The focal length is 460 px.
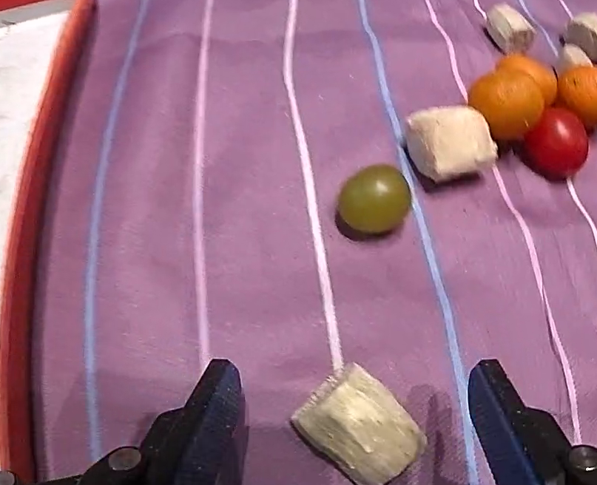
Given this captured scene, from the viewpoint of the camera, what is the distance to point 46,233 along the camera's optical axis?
6.56 inches

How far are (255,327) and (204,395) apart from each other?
58 mm

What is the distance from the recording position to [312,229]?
17.3cm

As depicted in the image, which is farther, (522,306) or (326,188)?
(326,188)

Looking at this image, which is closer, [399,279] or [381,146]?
[399,279]

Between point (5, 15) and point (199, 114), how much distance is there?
177 mm

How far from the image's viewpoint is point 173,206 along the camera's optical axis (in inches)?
6.87

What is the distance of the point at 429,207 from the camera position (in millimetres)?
180

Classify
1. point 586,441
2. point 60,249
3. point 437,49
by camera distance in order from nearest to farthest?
point 586,441, point 60,249, point 437,49

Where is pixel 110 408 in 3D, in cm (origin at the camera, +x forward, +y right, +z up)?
(13.9, -6.5, -5.5)

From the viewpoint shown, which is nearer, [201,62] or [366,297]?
[366,297]

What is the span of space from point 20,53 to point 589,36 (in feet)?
1.141

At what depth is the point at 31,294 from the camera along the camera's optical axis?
151 millimetres

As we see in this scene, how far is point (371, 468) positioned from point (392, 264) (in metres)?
0.078

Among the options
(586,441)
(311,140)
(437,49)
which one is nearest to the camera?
(586,441)

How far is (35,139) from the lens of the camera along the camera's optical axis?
155 mm

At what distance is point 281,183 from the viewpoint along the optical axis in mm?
182

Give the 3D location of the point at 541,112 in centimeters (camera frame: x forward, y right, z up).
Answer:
(17.3, 10.5, 5.8)

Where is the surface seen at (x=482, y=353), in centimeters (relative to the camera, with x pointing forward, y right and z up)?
(15.2, 6.6, -4.0)

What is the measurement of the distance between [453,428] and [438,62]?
0.181m

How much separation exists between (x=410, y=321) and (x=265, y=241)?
0.200 feet

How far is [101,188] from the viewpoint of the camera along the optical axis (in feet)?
0.577

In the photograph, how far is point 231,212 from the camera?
0.175 m
